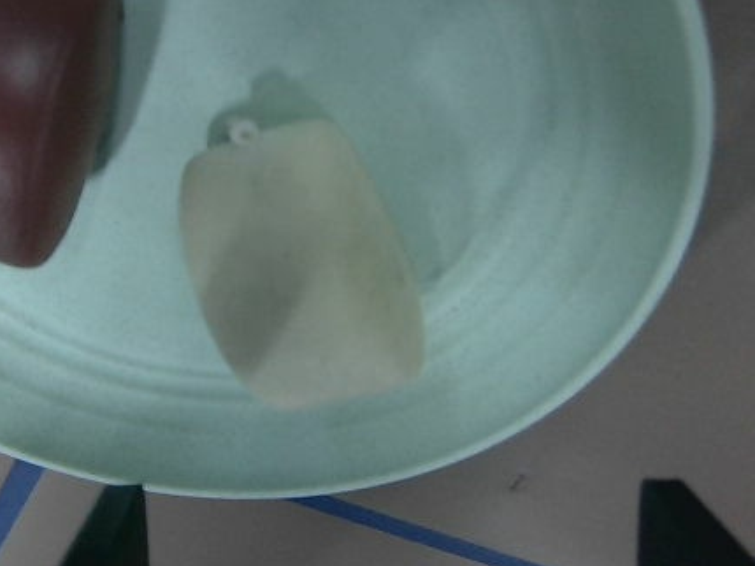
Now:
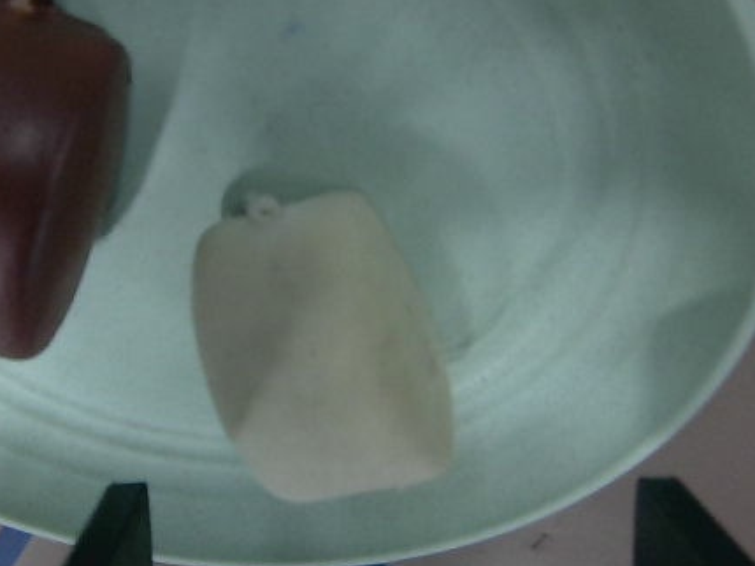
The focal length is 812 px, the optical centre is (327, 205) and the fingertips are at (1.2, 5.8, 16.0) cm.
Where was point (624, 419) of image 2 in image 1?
[580, 337]
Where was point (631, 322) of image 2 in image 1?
[584, 243]
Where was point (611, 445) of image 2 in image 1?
[570, 362]
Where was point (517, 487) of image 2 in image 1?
[486, 409]
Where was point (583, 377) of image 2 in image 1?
[543, 300]
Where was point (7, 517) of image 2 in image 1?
[19, 450]
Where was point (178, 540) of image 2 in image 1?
[174, 472]
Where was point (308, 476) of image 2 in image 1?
[286, 374]
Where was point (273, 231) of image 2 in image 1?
[252, 152]
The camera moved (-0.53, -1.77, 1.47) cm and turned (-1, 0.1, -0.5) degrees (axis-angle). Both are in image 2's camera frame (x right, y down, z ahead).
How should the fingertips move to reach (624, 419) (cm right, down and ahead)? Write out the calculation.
Same point in image 1: (580, 337)
Lens distortion: small
Corrected for the turn = (580, 337) rotated by (1, -0.1, 0.5) degrees = (577, 325)
Parallax in y = 325 − 419 = -94 px
Pixels from centre = 325 − 205 = 120 px
Depth = (focal length × move down − pixels from centre × move ahead) ÷ parallax = (812 × (-1.77) − 120 × 1.47) ÷ (-94) = (-1437.24 − 176.4) ÷ (-94) = -1613.64 ÷ (-94) = 17.2 cm
Right of the camera = (x − centre x) × depth ÷ focal length = (624 − 327) × 17.2 ÷ 812 = 6.3 cm
Down from the camera = (y − centre y) × depth ÷ focal length = (419 − 205) × 17.2 ÷ 812 = 4.5 cm
From the fingertips = (right, down, depth) − fingertips = (6.3, 4.5, 17.2) − (1.2, 5.8, 16.0) = (5.1, -1.3, 1.2) cm
Between the fingers? no
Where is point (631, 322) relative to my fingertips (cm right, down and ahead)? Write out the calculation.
Same point in image 1: (584, 243)
Lens distortion: small
Corrected for the turn = (584, 243) rotated by (1, -0.1, 0.5) degrees = (582, 231)
Parallax in y = 231 − 322 = -91 px
Pixels from centre = 231 − 205 = 26 px
Depth = (focal length × move down − pixels from centre × move ahead) ÷ parallax = (812 × (-1.77) − 26 × 1.47) ÷ (-91) = (-1437.24 − 38.22) ÷ (-91) = -1475.46 ÷ (-91) = 16.2 cm
Right of the camera = (x − centre x) × depth ÷ focal length = (631 − 327) × 16.2 ÷ 812 = 6.1 cm
Down from the camera = (y − centre y) × depth ÷ focal length = (322 − 205) × 16.2 ÷ 812 = 2.3 cm
From the fingertips = (right, down, depth) − fingertips = (6.1, 2.3, 16.2) − (1.2, 5.8, 16.0) = (4.9, -3.5, 0.2) cm
Between the fingers? no
